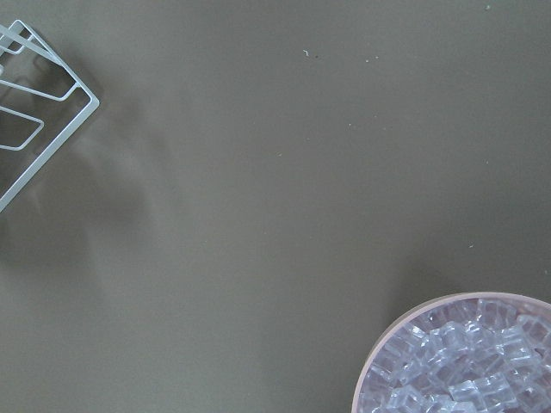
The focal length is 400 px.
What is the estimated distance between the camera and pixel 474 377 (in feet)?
1.054

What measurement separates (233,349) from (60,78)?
344mm

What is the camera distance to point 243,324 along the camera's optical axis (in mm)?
403

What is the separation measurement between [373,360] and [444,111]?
237 millimetres

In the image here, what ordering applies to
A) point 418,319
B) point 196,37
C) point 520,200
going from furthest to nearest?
1. point 196,37
2. point 520,200
3. point 418,319

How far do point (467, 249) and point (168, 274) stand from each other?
29.5 centimetres

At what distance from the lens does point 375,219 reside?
0.387 metres

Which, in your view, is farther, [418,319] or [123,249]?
[123,249]

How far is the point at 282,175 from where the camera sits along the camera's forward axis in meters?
0.401

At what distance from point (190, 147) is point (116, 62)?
0.125 metres

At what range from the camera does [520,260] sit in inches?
14.50

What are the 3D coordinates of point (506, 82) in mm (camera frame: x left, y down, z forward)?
(-215, -118, 373)

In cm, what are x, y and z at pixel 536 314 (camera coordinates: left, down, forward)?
(-19.9, 8.1, 30.4)

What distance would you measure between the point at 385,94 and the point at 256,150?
13.6 cm

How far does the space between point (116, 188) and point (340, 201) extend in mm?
235

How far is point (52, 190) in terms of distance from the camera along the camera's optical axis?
436 mm

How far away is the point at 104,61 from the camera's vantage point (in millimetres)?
430

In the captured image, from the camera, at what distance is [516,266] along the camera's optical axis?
369 millimetres

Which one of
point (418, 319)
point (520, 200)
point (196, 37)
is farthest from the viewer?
point (196, 37)

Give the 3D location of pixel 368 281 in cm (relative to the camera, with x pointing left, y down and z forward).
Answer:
(-9.0, 7.1, 38.7)

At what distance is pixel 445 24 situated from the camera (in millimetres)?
381

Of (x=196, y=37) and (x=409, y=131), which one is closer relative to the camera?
(x=409, y=131)

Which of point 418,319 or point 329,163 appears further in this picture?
point 329,163
